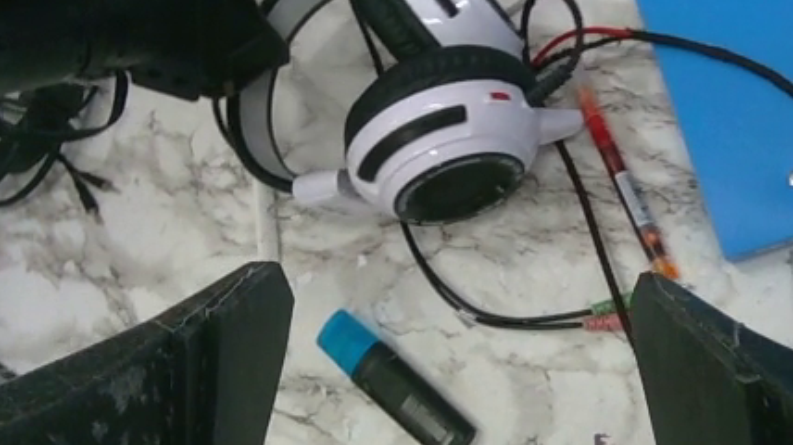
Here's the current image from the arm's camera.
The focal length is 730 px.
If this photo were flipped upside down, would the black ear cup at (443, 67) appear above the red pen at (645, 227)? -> no
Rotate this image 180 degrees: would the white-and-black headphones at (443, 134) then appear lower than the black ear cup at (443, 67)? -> no
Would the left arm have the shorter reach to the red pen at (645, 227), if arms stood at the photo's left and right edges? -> no
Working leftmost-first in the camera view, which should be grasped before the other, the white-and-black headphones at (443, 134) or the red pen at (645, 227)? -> the white-and-black headphones
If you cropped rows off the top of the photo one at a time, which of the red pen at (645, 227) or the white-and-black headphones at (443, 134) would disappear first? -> the white-and-black headphones
